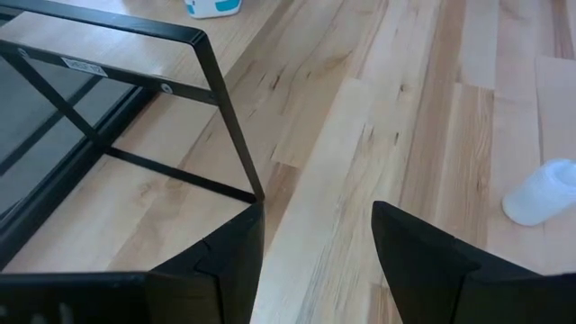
how far is the white bottle seen at (544, 194) in front of gripper along the direction its pointing Approx. 10.3 cm.
What's the sideways correction so the jaws line up with the white bottle seen at (544, 194)? Right by 18.3 cm.
